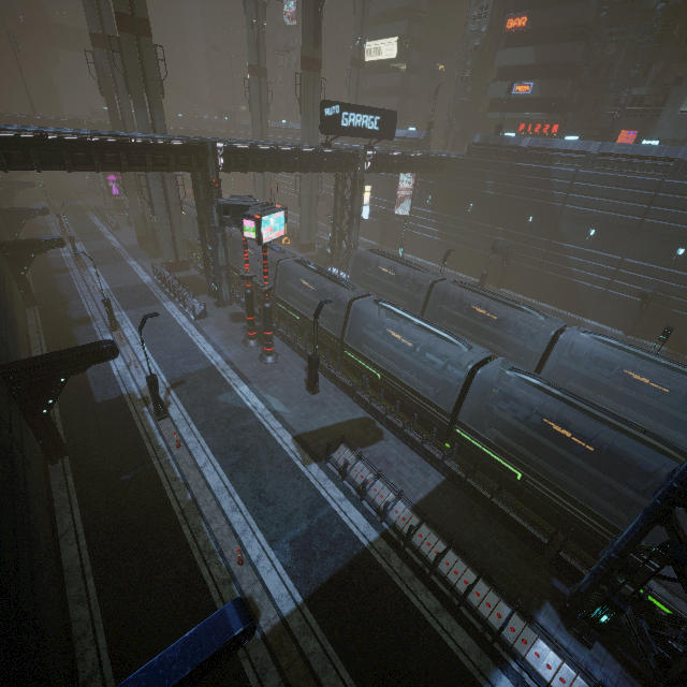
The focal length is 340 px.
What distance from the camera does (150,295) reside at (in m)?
29.6

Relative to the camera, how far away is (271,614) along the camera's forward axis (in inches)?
424

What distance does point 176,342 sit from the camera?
928 inches

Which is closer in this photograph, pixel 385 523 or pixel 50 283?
pixel 385 523

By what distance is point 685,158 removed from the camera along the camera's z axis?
82.2 ft

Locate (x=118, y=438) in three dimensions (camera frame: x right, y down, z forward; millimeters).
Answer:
(-10628, 4490, 16234)

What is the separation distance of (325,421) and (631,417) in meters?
16.1

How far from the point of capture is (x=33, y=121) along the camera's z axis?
5431cm

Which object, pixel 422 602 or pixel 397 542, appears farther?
pixel 397 542

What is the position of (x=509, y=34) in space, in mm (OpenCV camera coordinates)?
(18709, -34814, 38750)

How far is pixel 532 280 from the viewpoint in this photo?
3497cm

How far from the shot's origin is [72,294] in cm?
2864

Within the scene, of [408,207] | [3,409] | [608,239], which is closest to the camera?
[3,409]

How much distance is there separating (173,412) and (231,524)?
740 cm

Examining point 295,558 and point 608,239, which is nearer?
point 295,558

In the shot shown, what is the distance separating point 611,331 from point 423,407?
23.6m

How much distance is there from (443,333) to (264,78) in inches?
1661

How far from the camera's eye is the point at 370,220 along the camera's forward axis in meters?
49.4

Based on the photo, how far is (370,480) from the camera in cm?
1457

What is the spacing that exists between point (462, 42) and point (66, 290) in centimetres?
5279

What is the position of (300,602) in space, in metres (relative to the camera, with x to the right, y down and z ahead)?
(-1.41, 8.39, 11.12)

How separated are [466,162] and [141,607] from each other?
4238 centimetres

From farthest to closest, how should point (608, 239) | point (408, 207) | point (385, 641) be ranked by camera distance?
point (408, 207)
point (608, 239)
point (385, 641)
